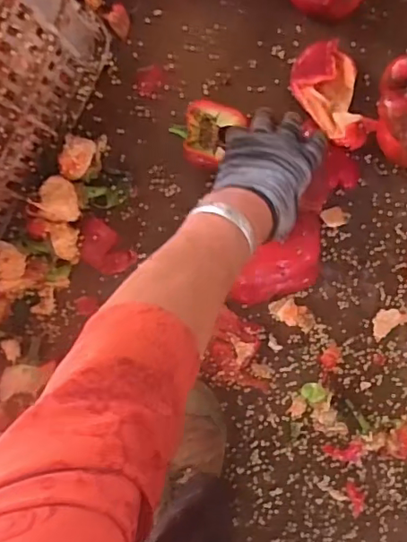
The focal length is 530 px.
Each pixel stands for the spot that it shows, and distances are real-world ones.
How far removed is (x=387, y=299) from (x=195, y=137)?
0.915 ft

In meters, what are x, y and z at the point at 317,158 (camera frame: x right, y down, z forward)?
(0.113, -0.108, 0.524)

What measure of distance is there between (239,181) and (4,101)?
24.6 cm

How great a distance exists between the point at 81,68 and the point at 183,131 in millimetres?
150

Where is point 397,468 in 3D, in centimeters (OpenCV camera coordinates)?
(23.0, 23.4, 58.0)

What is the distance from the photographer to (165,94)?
0.65 meters

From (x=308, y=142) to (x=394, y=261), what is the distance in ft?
0.57

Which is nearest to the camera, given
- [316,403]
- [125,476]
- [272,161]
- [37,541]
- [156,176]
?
[37,541]

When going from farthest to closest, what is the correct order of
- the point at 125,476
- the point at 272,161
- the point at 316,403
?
1. the point at 316,403
2. the point at 272,161
3. the point at 125,476

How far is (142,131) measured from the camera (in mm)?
654

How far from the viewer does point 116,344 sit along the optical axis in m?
0.29

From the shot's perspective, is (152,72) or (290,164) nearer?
(290,164)

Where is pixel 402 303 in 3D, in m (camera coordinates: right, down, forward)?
(0.230, 0.037, 0.587)

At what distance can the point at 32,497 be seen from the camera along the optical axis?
0.21 metres

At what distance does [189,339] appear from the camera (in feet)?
1.07

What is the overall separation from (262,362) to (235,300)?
80mm

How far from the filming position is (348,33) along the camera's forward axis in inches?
23.95

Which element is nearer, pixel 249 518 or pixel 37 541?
pixel 37 541

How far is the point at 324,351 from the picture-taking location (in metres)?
0.60

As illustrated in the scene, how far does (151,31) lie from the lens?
655mm

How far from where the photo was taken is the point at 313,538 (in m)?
0.60

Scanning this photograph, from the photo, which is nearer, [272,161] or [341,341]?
[272,161]

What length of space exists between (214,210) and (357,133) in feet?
0.80
